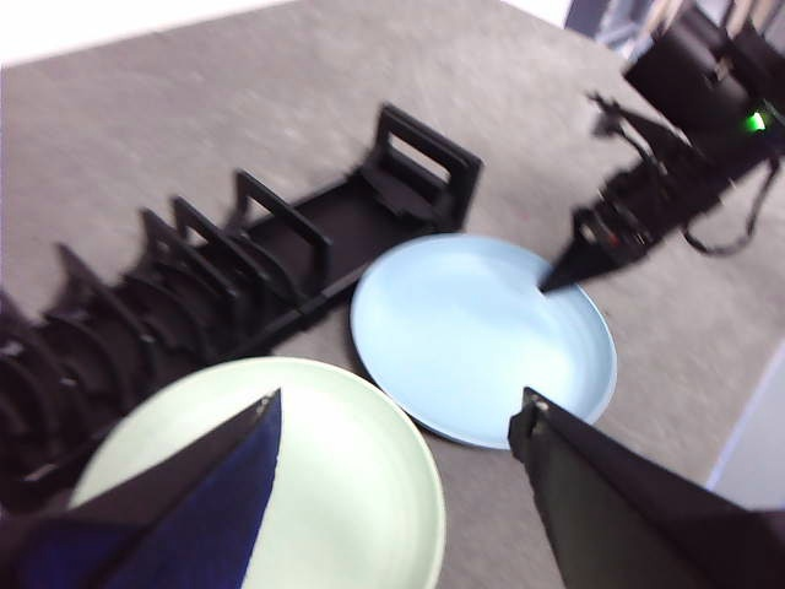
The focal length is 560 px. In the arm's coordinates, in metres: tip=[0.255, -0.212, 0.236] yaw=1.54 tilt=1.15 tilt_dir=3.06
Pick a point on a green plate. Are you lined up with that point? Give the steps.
Green plate: pixel (333, 492)
Spot straight below the gripper: below the image
Gap right in the image ≈ -0.019 m
Gap up in the image ≈ 0.084 m
Image right, in the arm's axes = (cos(yaw), sin(yaw)) = (cos(1.54), sin(1.54)) = (0.031, 1.000)
Image up, in the arm's axes = (-sin(yaw), cos(yaw)) = (-1.000, 0.031)
Move = gap right × image right + gap up × image up = -0.019 × (0.031, 1.000) + 0.084 × (-1.000, 0.031) = (-0.085, -0.016) m
New position = tip + move = (0.255, -0.212) + (-0.085, -0.016) = (0.170, -0.228) m
Distance to move = √((-0.085)² + (-0.016)²) = 0.086 m
Lined up (within 0.02 m)? 0.086 ≥ 0.02, so no
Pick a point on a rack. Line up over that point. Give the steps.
Rack: pixel (247, 258)
Spot straight below the gripper: below the image
Gap right in the image ≈ -0.090 m
Gap up in the image ≈ 0.212 m
Image right, in the arm's axes = (cos(yaw), sin(yaw)) = (cos(1.54), sin(1.54)) = (0.031, 1.000)
Image up, in the arm's axes = (-sin(yaw), cos(yaw)) = (-1.000, 0.031)
Move = gap right × image right + gap up × image up = -0.090 × (0.031, 1.000) + 0.212 × (-1.000, 0.031) = (-0.215, -0.083) m
New position = tip + move = (0.255, -0.212) + (-0.215, -0.083) = (0.040, -0.295) m
Distance to move = √((-0.215)² + (-0.083)²) = 0.230 m
Lined up before the move (within 0.02 m)? 0.230 ≥ 0.02, so no
